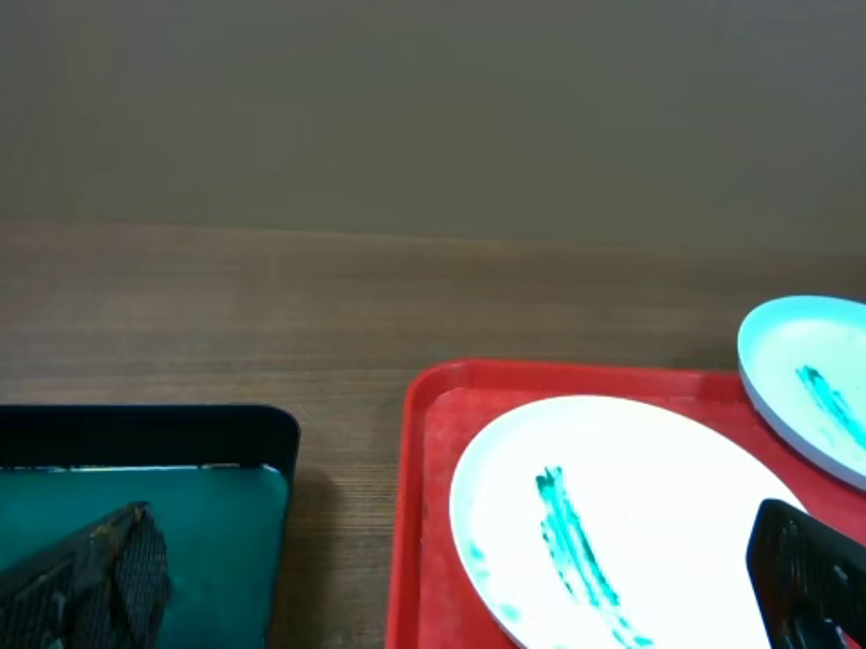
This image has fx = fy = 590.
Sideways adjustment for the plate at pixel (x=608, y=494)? right by 8.4 cm
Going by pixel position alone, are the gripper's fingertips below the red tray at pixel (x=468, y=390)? yes
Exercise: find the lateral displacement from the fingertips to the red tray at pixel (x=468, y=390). right by 0.6 cm
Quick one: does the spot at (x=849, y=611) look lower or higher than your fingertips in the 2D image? lower
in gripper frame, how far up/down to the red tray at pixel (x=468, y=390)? down by 14.4 cm
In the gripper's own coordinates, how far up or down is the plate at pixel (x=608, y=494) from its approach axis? down by 15.7 cm
